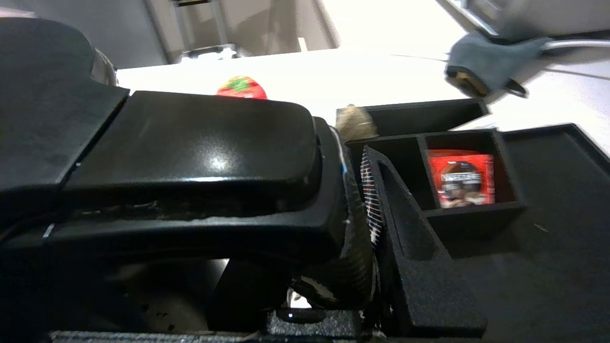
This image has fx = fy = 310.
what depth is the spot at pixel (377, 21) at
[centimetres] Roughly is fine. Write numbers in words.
Sixty-one centimetres

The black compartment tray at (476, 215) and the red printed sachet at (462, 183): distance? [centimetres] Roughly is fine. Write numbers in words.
Four centimetres

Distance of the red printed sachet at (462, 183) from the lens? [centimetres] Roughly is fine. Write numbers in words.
Thirty-two centimetres

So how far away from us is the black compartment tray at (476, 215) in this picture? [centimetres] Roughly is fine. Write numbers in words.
Twenty-nine centimetres

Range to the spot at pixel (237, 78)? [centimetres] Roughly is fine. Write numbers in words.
Forty-one centimetres

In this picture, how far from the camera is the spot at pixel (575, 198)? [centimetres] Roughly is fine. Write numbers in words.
Thirty-five centimetres

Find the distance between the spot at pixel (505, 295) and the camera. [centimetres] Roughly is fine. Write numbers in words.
Thirty centimetres

